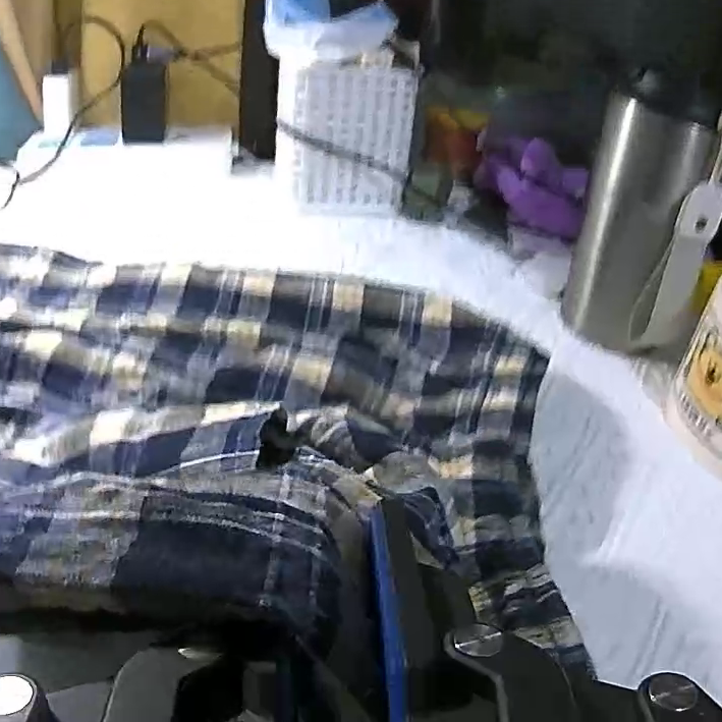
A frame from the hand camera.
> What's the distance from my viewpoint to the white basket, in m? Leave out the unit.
0.415
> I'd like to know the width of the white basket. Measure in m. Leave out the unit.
0.096
